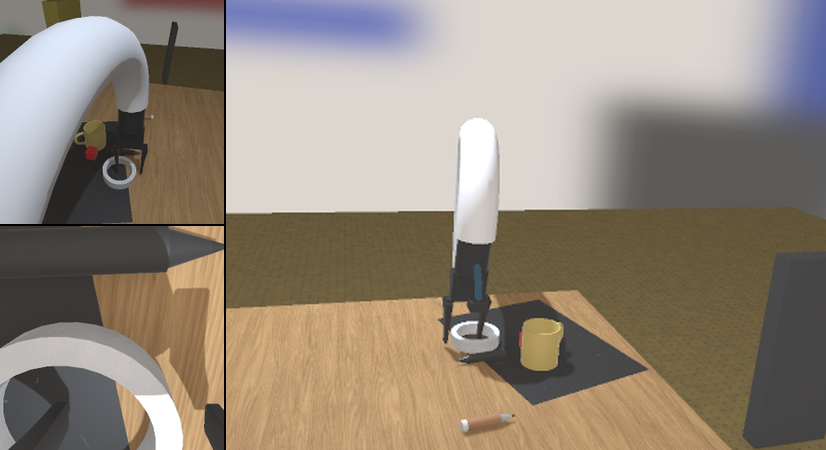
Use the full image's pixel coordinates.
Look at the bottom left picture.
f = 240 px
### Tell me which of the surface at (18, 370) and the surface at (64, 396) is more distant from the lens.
The surface at (64, 396)

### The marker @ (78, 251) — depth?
About 86 millimeters

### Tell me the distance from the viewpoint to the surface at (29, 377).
About 121 millimeters

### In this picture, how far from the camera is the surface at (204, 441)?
About 127 millimeters

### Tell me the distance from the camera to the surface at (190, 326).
About 109 millimeters

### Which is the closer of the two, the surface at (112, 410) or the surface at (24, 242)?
The surface at (24, 242)

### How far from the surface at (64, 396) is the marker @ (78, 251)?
About 72 millimeters

